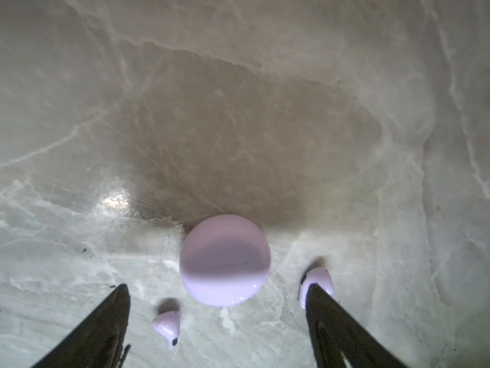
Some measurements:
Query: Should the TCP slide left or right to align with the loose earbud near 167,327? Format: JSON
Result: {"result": "left"}
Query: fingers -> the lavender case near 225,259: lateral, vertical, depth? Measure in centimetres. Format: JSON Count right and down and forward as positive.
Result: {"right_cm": 0.4, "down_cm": -0.8, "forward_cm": 1.4}
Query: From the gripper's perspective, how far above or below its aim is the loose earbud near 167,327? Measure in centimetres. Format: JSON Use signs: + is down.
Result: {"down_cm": 4.2}
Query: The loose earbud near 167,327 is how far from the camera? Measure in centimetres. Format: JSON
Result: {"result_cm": 12.4}
